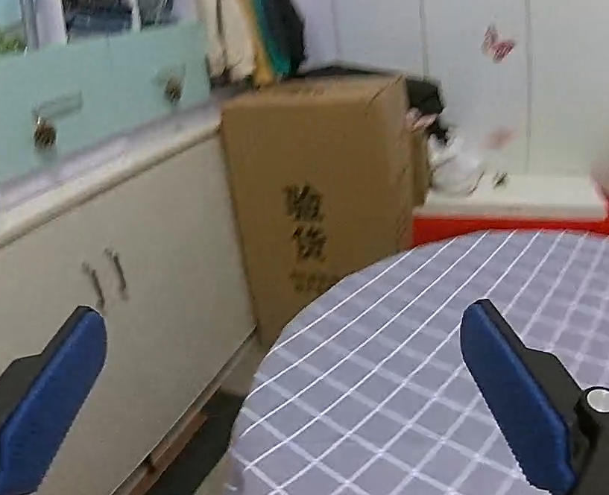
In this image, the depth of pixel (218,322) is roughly 133.1 cm.
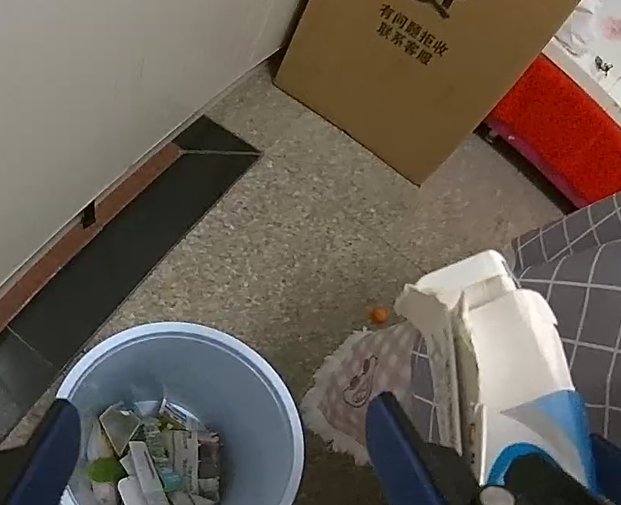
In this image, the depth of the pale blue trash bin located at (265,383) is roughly 47.1 cm.
